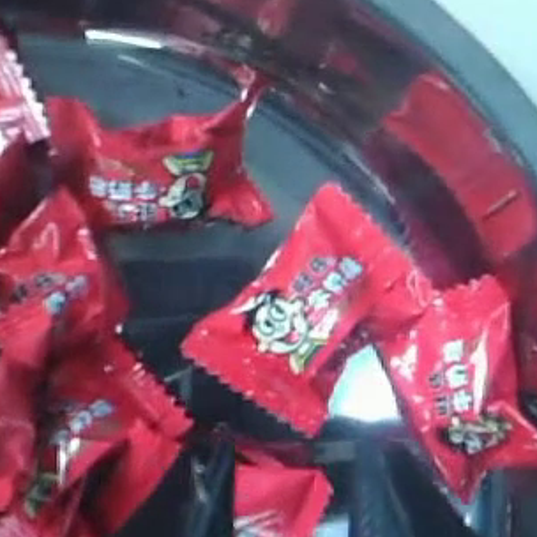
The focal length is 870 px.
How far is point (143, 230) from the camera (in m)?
0.17
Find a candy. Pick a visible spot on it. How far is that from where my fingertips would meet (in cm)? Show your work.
Where the fingertips would meet: at (299, 494), depth ~ 12.0 cm
Candy: at (338, 274), depth ~ 17.5 cm
Forward = object depth - fingertip depth = 17.5 - 12.0 = 5.5 cm
Right of the fingertips ~ 0.7 cm
Down from the fingertips ~ -3.0 cm
Straight-line distance = sqrt(forward**2 + right**2 + down**2) = sqrt(5.5**2 + 0.7**2 + (-3.0)**2) = 6.3 cm
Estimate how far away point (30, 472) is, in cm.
15.4
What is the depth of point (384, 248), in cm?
18.1
